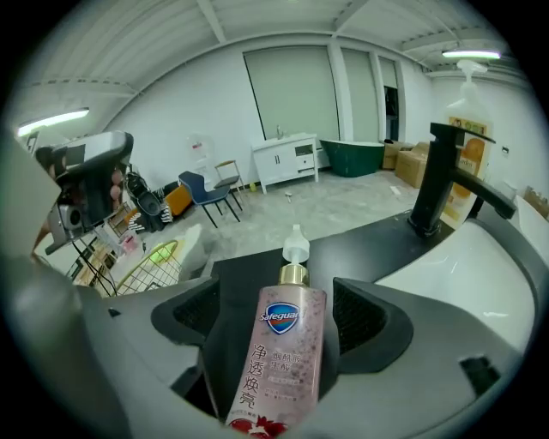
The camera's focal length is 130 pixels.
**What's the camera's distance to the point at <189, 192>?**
~1.39 m

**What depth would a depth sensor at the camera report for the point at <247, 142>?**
~2.13 m

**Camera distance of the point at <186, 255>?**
~0.89 m

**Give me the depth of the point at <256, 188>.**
~2.50 m

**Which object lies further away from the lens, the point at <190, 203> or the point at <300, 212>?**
the point at <190, 203>

